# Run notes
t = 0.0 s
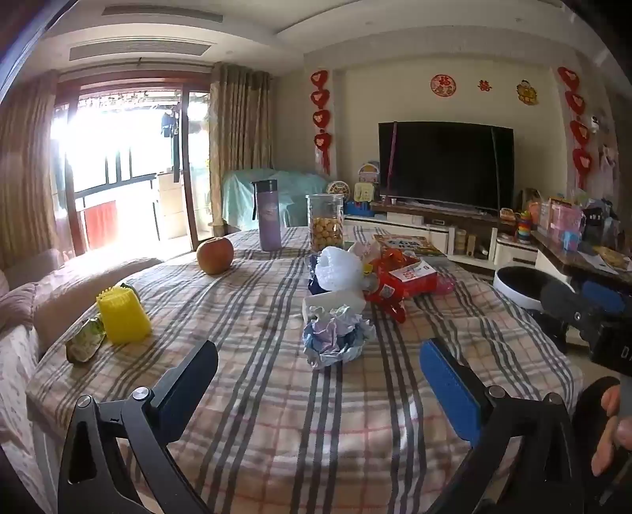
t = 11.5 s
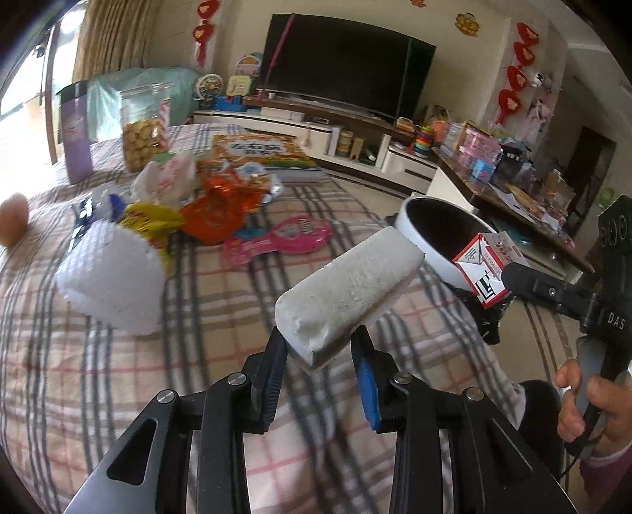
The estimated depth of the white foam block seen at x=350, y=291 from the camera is 0.1 meters.
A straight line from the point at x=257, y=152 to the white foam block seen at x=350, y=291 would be 0.3 meters long.
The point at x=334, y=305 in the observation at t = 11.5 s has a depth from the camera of 0.1 meters.
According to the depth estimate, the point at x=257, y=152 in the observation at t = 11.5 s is 0.3 meters from the camera.
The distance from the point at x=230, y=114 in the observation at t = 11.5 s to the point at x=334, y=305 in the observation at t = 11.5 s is 1.9 meters.
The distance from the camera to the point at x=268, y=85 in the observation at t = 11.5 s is 1.4 meters.
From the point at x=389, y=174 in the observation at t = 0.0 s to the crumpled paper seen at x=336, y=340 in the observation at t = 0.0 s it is 2.0 meters.
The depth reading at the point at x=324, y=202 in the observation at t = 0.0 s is 0.6 meters.
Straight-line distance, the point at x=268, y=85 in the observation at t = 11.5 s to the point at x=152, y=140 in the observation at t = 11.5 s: 1.6 meters.
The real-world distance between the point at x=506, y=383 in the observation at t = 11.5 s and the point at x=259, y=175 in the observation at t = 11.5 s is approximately 0.3 meters.
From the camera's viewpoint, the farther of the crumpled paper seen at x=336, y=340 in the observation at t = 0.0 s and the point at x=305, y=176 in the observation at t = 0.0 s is the point at x=305, y=176 in the observation at t = 0.0 s.
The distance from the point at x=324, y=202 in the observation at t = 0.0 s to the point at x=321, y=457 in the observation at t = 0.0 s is 0.6 meters.
